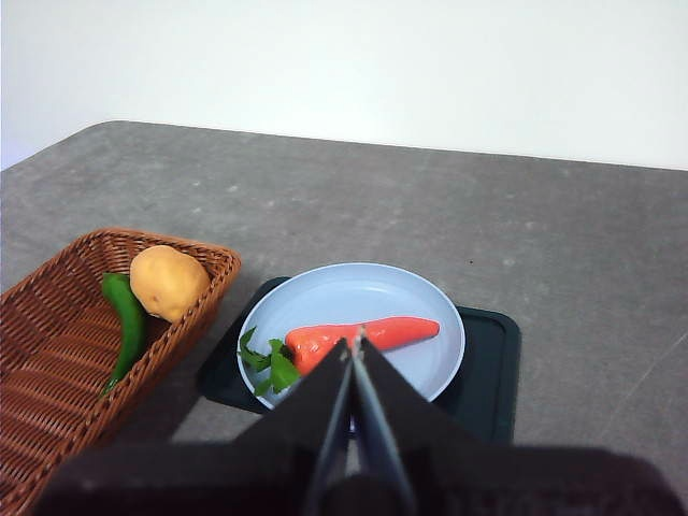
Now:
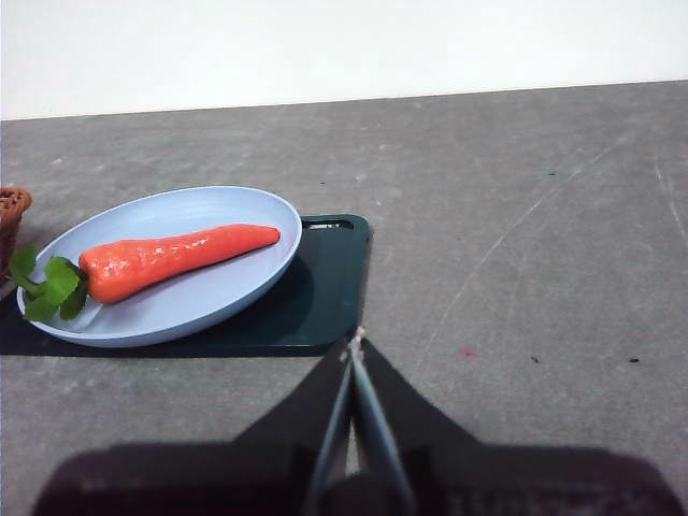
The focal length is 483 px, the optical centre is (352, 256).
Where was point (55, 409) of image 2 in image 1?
hidden
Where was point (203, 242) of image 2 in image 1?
[381, 333]
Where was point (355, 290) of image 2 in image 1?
[509, 408]
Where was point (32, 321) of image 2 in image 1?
[257, 396]
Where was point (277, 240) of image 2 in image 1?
[437, 334]
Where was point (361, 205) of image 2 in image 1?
[509, 299]
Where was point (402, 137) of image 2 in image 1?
[549, 215]
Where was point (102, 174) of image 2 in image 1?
[273, 212]
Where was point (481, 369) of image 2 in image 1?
out of view
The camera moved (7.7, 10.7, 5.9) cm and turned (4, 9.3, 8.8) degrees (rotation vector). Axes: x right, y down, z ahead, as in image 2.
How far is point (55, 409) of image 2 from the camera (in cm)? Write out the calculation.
Match in image 1: hidden, so can't triangulate
Estimated depth ≈ 27.7 cm
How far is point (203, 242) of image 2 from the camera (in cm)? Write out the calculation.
Match in image 1: (381, 333)
Lens distortion: small
Corrected for the turn = (381, 333) rotated by (-4, -9.3, -8.8) degrees = (317, 369)
Disparity in y = 369 − 242 = 127 px
Pixels from centre = 369 − 256 = 113 px
Depth = (focal length × move down − pixels from centre × move ahead) ÷ disparity = (483 × 10.7 − 113 × 5.9) ÷ 127 = (5168.1 − 666.7) ÷ 127 = 4501.4 ÷ 127 = 35.4 cm
